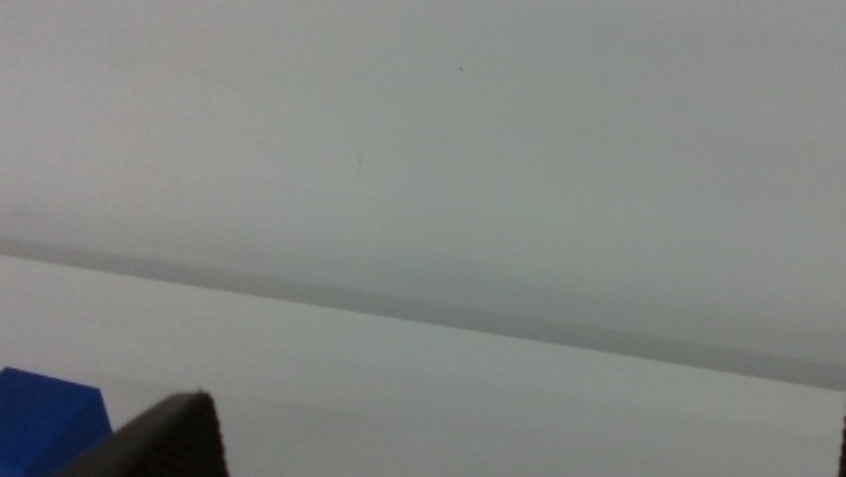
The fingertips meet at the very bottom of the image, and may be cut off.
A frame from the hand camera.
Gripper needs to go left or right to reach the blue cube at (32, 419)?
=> Left.
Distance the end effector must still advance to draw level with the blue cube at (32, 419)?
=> 20.9cm.
